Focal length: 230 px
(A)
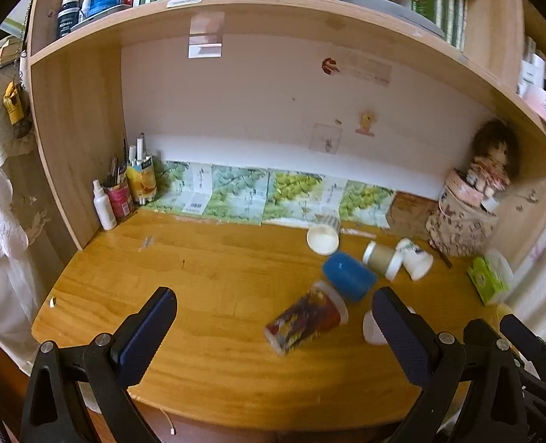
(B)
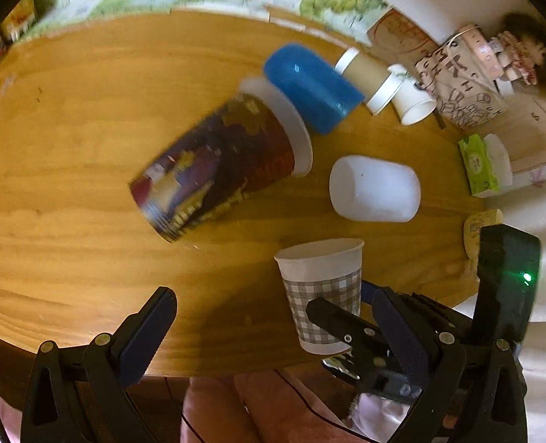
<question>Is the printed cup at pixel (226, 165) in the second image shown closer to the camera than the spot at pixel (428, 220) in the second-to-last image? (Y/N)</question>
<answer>Y</answer>
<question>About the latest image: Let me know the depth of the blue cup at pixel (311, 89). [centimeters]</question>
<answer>19.8</answer>
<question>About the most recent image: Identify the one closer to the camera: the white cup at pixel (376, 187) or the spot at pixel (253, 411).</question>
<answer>white cup at pixel (376, 187)</answer>
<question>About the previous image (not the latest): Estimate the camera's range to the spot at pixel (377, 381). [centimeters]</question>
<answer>29.3</answer>
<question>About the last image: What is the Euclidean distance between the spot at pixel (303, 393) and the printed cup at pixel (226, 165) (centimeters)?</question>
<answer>51.5</answer>
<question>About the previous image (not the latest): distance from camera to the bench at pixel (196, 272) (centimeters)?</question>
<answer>44.2</answer>
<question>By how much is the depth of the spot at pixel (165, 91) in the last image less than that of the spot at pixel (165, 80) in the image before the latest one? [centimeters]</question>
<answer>26.4</answer>
